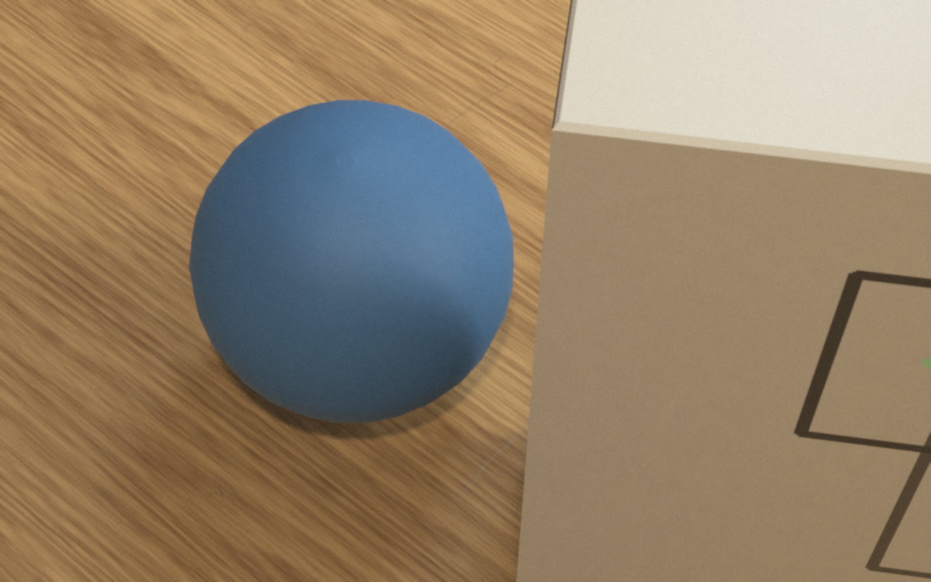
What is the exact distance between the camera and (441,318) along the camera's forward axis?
322mm

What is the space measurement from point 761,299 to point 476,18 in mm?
234

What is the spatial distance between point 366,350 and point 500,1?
14.7 cm

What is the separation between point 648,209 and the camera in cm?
19.9

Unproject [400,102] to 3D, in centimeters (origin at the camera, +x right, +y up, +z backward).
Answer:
(-1.6, 4.7, -41.5)

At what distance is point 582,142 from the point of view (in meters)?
0.19

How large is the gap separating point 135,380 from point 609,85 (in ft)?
0.67

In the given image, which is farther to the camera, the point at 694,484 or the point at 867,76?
the point at 694,484

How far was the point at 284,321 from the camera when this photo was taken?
1.044ft

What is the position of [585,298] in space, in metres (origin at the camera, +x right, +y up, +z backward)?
(0.015, -0.001, -0.216)

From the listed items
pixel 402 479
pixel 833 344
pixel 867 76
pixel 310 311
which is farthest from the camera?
pixel 402 479

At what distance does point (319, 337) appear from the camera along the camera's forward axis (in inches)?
12.51

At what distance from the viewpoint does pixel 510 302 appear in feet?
1.25

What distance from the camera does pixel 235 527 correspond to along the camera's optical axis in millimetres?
350

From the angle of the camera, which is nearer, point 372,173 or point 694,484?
point 694,484

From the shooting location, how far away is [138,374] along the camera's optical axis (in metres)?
0.37

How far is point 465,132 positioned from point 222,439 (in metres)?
0.10

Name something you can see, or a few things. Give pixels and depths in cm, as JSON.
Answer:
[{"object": "ball", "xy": [351, 261], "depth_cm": 31.4}]
